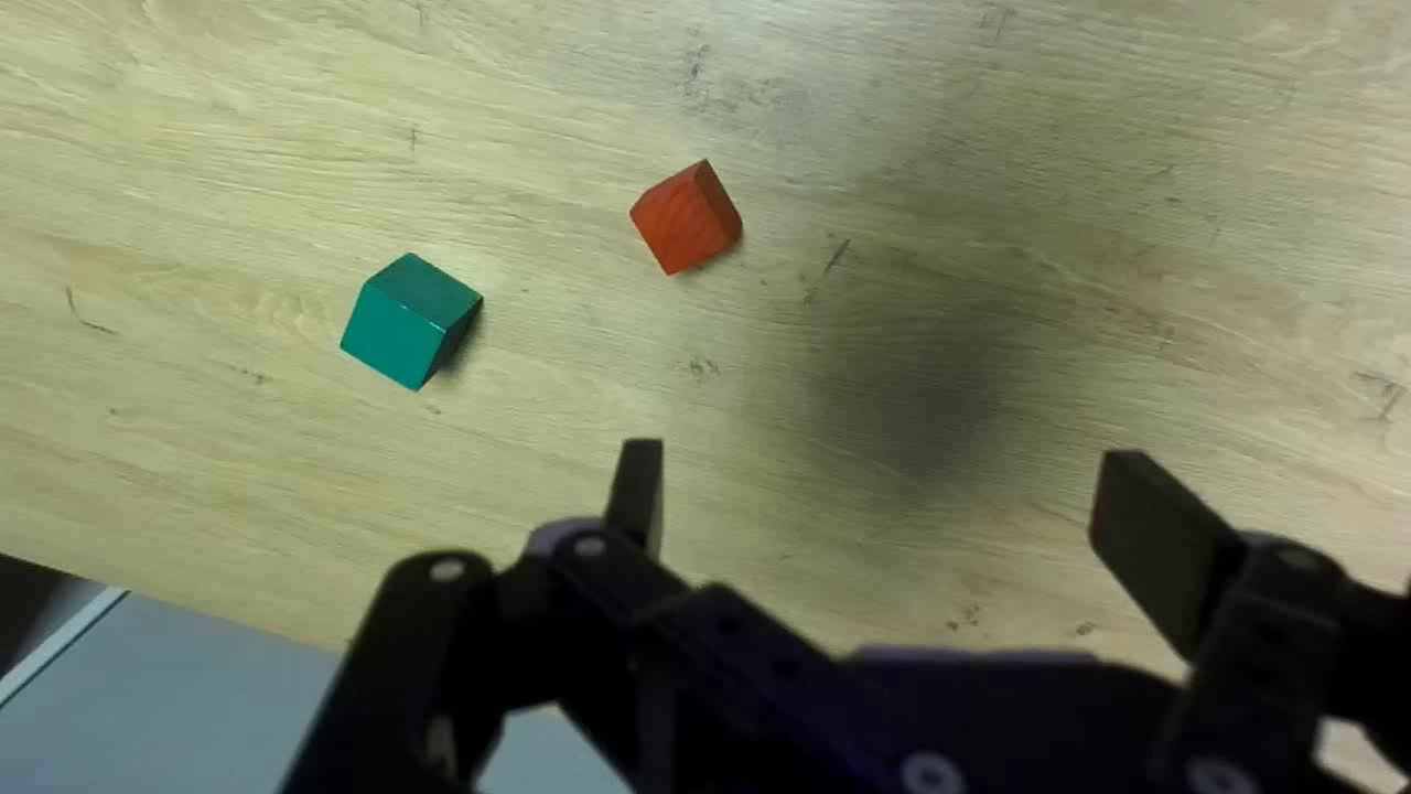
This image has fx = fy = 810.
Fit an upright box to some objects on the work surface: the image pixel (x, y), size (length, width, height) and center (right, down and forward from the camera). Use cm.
red wooden cube: [688, 218]; [4.3, 4.1, 3.8]; [-0.8, -9.4, 41.6] cm
green cube: [411, 315]; [5.7, 5.4, 4.6]; [-16.6, -4.6, 47.1] cm

